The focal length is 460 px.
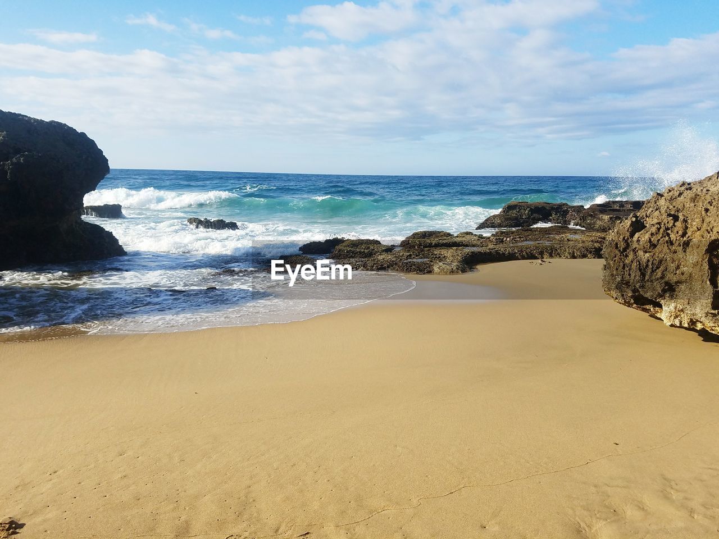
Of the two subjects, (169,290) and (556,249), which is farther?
(556,249)

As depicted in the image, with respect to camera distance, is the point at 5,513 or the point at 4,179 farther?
the point at 4,179

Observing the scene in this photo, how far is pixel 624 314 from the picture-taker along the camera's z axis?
629 centimetres

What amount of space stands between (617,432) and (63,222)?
491 inches

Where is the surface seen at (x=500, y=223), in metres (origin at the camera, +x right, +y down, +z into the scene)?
(5.62, -1.85, 18.44)

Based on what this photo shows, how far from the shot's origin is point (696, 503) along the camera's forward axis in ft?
8.34

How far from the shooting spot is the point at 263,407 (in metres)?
3.84

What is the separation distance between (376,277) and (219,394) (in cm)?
632

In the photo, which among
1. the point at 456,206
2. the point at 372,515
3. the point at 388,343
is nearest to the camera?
the point at 372,515

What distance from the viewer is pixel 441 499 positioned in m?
2.62

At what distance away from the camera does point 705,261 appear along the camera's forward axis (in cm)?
465

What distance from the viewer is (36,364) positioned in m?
5.08

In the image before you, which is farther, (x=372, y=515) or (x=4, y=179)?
(x=4, y=179)

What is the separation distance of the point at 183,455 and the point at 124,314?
469cm

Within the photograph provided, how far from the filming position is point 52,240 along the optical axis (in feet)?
36.8

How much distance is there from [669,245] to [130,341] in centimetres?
648

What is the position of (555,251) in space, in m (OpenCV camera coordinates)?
(4.94, -0.46, 11.63)

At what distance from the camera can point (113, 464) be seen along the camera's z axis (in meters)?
3.07

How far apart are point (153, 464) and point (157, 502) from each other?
44 cm

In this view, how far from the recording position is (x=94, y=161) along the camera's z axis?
11.7 metres

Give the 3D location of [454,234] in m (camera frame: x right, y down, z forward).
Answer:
(3.43, -1.27, 16.73)

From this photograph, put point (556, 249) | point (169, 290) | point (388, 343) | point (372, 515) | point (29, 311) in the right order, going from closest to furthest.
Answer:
point (372, 515)
point (388, 343)
point (29, 311)
point (169, 290)
point (556, 249)

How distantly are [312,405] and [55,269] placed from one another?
918 centimetres
